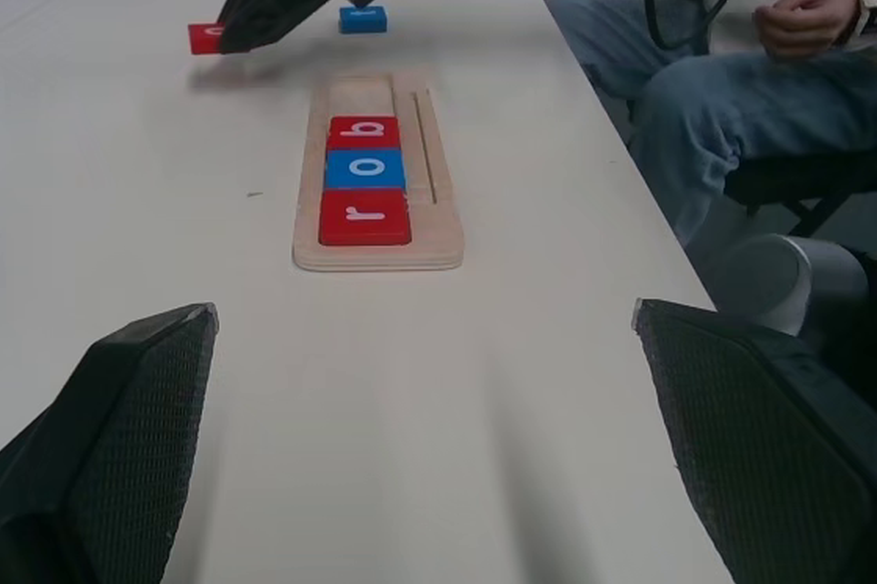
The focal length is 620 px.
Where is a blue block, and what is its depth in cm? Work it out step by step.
Position in the image: (360, 21)
Endpoints: (339, 20), (386, 20)
Apparent span = 386 − 339 = 47 px
Real span ≈ 3.2 cm
Distance from the camera = focal length × real span / apparent span = 620 × 3.2 / 47 = 42.2 cm
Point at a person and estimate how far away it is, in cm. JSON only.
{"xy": [754, 60], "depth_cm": 87.7}
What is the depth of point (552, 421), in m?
0.168
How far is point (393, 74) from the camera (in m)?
0.350
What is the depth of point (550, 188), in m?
0.263
